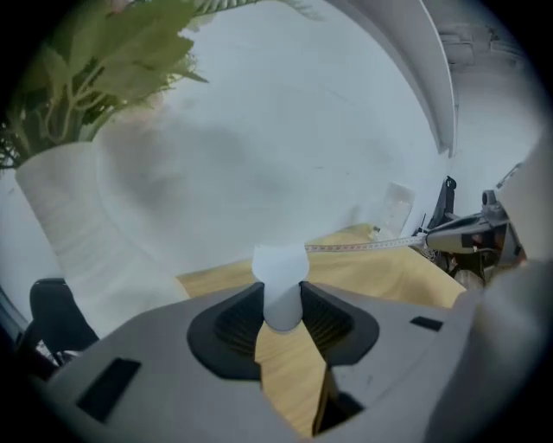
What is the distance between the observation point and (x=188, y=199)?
0.150 m

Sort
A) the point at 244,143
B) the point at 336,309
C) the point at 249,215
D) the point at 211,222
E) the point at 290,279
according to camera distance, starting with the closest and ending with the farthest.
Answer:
the point at 336,309 < the point at 290,279 < the point at 244,143 < the point at 211,222 < the point at 249,215

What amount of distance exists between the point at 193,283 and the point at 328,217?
285 mm

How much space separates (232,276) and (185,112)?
9.23 inches

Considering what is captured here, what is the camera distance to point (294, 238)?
25.5 cm

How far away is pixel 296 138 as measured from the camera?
17.9cm

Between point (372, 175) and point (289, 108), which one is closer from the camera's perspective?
point (289, 108)

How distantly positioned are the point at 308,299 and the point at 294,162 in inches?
7.23

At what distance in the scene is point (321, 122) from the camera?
18.2 centimetres

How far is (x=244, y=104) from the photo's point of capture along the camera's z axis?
131mm

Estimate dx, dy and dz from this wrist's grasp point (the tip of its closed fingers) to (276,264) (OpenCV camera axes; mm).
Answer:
(-9, -11, 9)

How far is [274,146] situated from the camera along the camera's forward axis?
0.170 metres

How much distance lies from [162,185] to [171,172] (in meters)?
0.020

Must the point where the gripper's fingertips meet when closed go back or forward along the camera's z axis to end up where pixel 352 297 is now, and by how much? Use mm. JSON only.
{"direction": "back", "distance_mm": 34}

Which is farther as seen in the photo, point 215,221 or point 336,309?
point 215,221

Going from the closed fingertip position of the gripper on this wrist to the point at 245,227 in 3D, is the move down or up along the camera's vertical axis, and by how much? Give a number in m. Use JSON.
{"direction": "up", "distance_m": 0.040}

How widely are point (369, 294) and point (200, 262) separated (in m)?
0.273

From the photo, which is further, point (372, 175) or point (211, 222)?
point (372, 175)

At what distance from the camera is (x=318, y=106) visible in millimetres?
168

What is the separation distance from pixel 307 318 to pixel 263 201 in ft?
0.525

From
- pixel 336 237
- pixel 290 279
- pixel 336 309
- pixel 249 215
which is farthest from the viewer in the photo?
pixel 336 237

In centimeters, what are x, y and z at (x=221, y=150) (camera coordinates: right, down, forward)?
(-7.0, -8.8, 14.5)

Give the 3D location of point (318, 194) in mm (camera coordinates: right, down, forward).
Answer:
(78, -48, 238)

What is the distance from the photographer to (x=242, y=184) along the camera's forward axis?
17.4 cm

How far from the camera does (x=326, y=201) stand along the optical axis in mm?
253

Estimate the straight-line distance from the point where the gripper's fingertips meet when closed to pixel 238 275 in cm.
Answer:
11.2

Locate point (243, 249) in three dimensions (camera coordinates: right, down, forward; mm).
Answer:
(-58, 51, 214)
